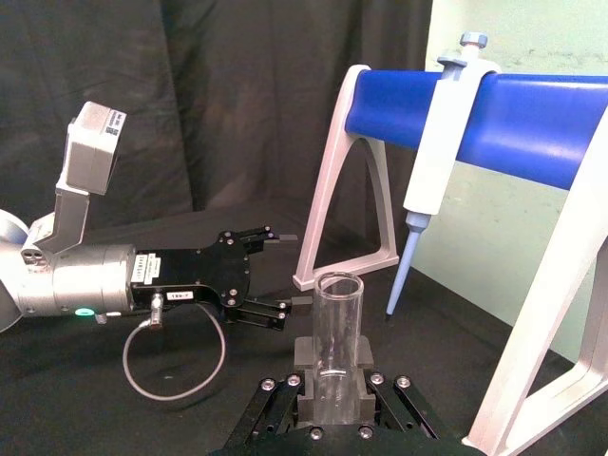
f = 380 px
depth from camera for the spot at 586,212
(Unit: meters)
0.213
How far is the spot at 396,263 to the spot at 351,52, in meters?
0.443
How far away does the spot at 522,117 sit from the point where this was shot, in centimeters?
26.0
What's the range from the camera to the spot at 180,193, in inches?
29.1
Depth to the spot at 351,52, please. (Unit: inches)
29.4
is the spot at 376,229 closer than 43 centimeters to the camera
no
